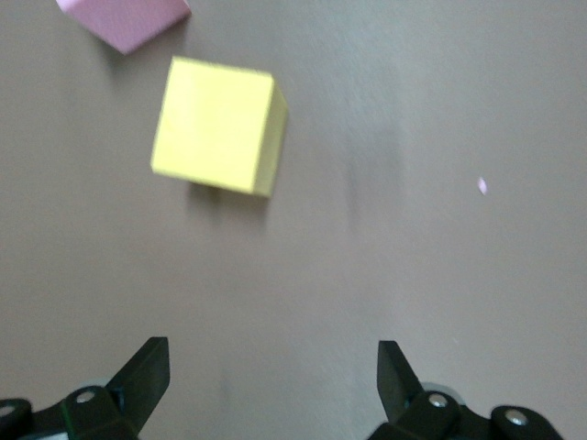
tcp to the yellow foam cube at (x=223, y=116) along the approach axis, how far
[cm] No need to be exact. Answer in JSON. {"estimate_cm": 4}
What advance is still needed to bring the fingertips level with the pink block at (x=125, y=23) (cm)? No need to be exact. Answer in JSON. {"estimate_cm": 8}
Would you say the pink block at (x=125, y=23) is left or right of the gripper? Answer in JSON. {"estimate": "left"}
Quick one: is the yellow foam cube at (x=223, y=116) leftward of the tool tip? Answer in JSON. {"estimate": true}
